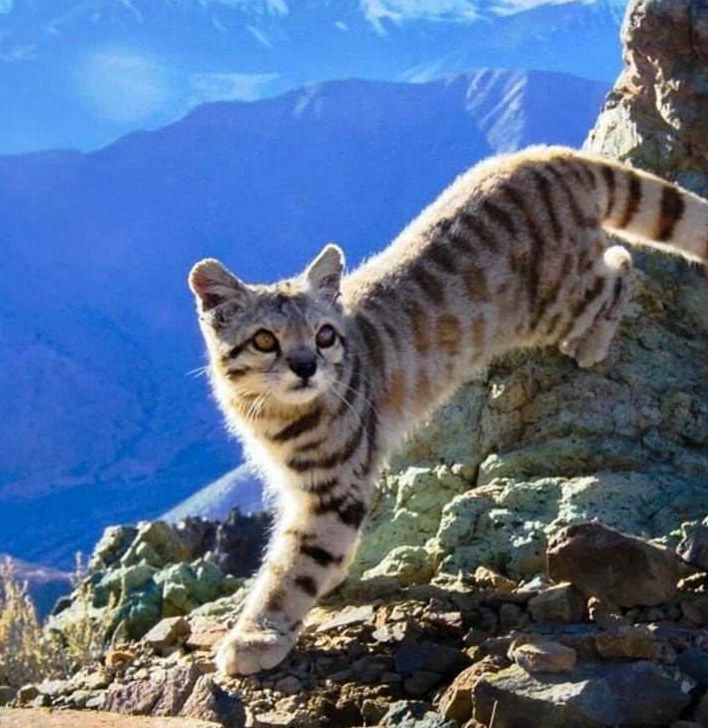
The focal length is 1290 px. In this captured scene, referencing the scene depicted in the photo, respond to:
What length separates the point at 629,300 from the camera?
6.45 m

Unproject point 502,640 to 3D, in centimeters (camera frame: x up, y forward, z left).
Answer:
(-96, 446, -52)

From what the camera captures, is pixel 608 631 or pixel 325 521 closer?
pixel 608 631

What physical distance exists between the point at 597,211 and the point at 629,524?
1780 mm

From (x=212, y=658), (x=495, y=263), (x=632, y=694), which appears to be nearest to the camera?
(x=632, y=694)

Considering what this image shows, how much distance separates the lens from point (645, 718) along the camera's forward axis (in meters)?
3.89

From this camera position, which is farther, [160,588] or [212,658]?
[160,588]

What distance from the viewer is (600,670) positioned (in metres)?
4.09

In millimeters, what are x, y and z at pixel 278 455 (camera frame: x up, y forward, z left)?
(-392, 5523, 324)

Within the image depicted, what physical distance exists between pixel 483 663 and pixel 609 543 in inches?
30.4

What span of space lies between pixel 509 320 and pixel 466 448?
67cm

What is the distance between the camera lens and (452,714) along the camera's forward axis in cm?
411

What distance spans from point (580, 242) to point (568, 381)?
71cm

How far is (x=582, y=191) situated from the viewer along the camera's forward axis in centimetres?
642

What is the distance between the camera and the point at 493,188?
641 cm

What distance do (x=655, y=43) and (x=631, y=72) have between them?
0.26 metres

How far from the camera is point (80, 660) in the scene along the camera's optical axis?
5.89 m

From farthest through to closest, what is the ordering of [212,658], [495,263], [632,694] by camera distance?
[495,263] → [212,658] → [632,694]

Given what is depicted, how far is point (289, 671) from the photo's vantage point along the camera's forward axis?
16.1 feet

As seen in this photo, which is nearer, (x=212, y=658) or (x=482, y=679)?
(x=482, y=679)

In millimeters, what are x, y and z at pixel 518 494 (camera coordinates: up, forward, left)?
(-579, 5700, -729)

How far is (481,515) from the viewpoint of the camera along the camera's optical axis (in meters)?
5.68

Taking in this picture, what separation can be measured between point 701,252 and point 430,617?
2467 mm
